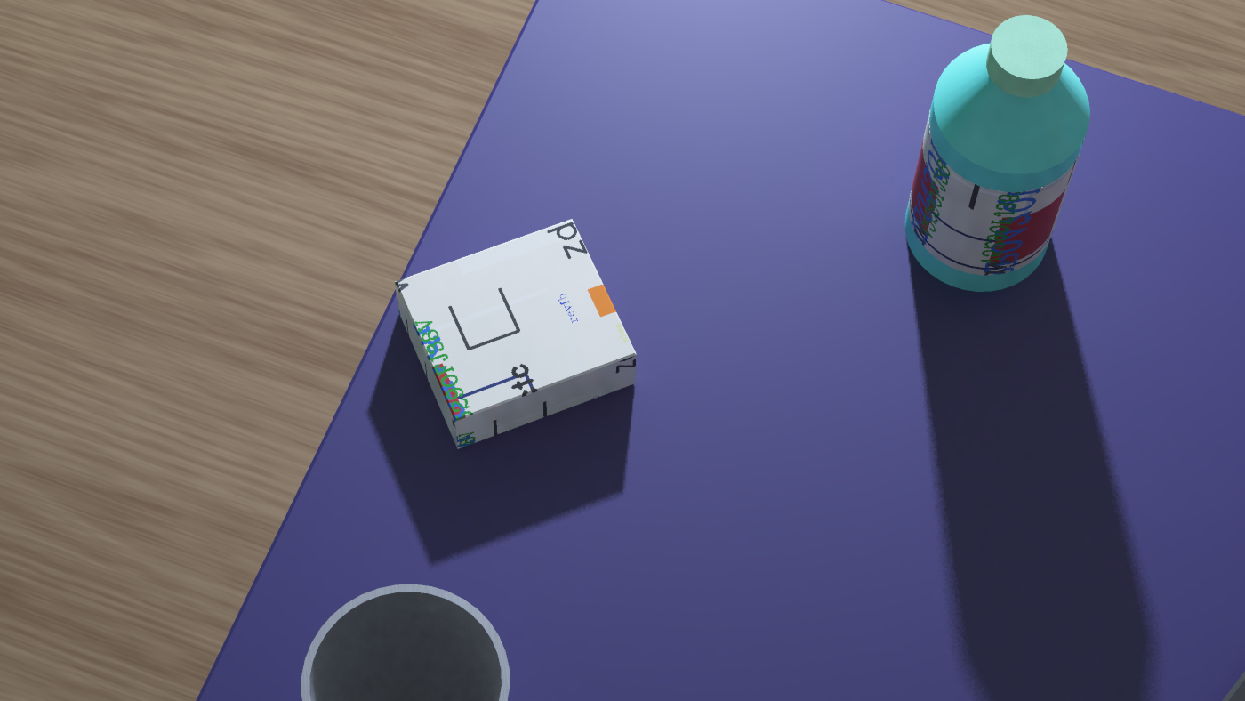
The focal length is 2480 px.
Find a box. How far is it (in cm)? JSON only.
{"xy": [516, 333], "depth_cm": 103.8}
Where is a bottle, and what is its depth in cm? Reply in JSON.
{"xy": [997, 157], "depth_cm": 99.4}
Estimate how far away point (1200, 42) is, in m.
1.889
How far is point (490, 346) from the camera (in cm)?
103.5
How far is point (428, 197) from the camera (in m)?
1.815
